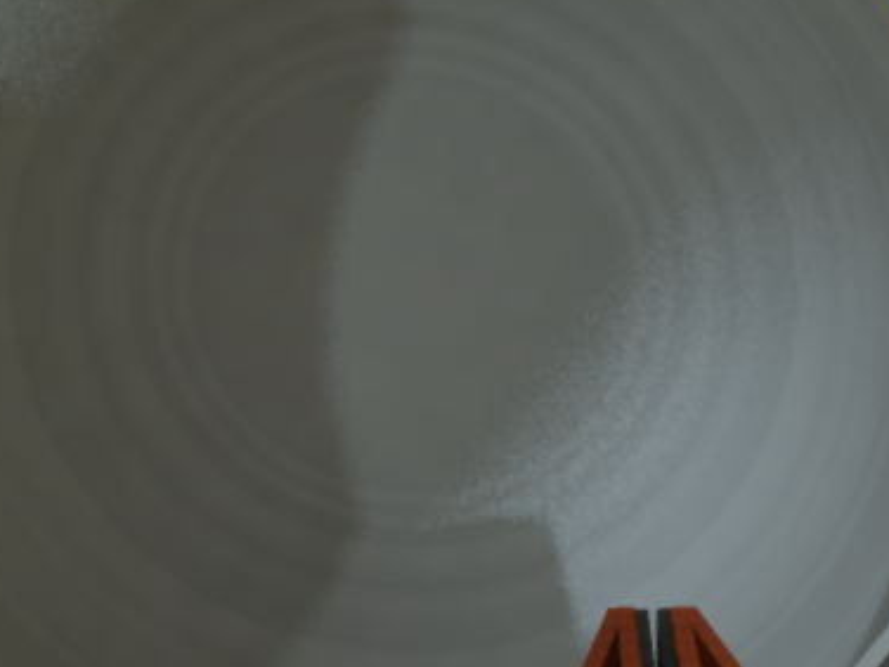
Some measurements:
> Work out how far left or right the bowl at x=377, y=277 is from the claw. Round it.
Left by 2 in
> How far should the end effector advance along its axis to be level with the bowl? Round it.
2 in
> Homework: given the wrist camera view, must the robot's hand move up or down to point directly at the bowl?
Up
